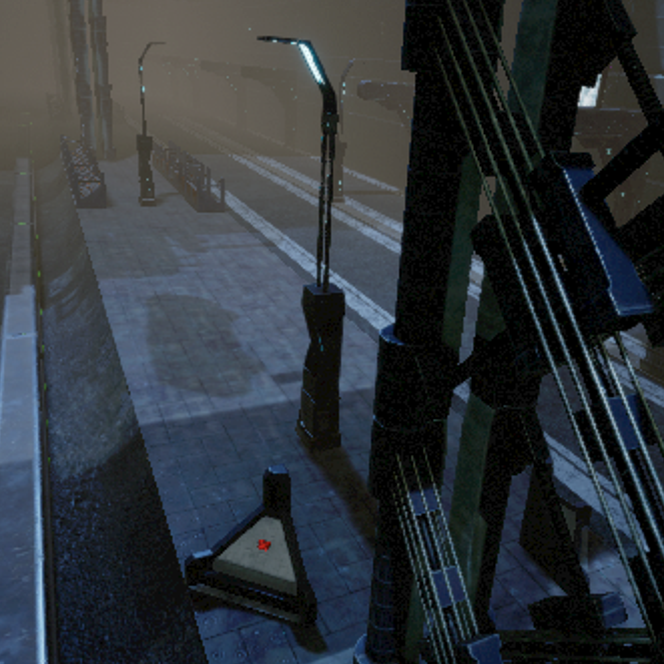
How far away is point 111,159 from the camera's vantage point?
110 ft

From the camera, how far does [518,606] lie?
6984 millimetres

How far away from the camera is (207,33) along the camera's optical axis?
212ft

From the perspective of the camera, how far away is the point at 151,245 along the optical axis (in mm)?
19778

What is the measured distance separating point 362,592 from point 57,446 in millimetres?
6734

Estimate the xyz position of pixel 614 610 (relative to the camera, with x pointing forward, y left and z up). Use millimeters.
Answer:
(4304, -1982, -1948)

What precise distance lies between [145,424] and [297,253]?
10.4m

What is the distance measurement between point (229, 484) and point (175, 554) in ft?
4.44

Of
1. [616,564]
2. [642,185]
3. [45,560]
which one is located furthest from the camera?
[642,185]

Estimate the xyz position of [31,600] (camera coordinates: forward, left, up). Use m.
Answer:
(7.51, 3.28, -2.98)

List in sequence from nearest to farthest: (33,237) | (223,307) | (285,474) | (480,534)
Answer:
(480,534), (285,474), (223,307), (33,237)

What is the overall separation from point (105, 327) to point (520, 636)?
11.4 meters

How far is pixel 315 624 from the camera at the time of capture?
266 inches

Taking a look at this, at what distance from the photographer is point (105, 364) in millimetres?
13194

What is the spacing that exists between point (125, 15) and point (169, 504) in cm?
8804

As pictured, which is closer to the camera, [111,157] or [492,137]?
[492,137]

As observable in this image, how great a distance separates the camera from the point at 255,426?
409 inches

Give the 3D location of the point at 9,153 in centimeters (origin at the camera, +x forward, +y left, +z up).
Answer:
(4085, 1918, 1074)

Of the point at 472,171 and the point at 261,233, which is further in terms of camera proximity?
the point at 261,233

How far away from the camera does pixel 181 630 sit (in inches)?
277

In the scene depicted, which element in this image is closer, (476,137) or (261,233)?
(476,137)

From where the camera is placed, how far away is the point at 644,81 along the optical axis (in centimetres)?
357

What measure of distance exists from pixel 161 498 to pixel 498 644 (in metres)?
5.67
